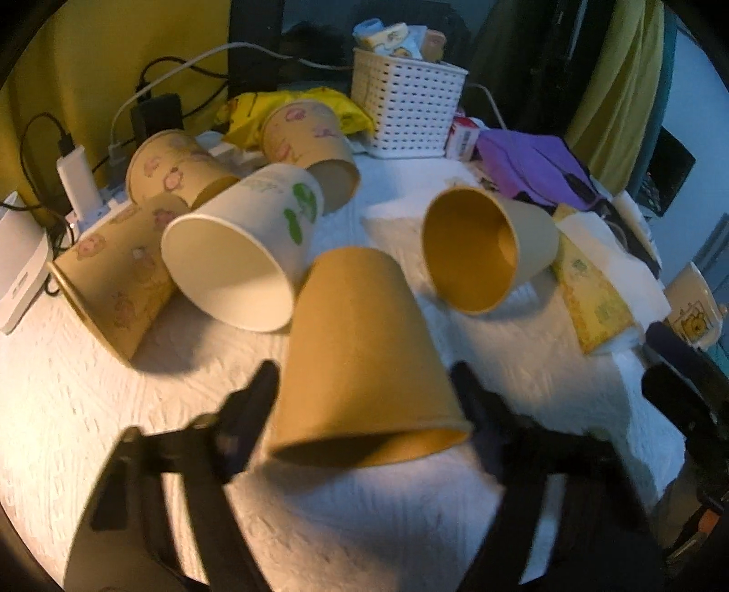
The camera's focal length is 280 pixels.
- how far away is pixel (381, 93) from the camera in this shot
Give it in centimeters. Tell me briefly.
- Approximately 21.8 centimeters.
- Straight-line distance, pixel (164, 318) to pixel (435, 261) (centimeters)? Answer in a sentence.
- The distance is about 17.4 centimeters.
- Pixel (260, 182) is it farther from camera than pixel (421, 508)? Answer yes or no.
- Yes
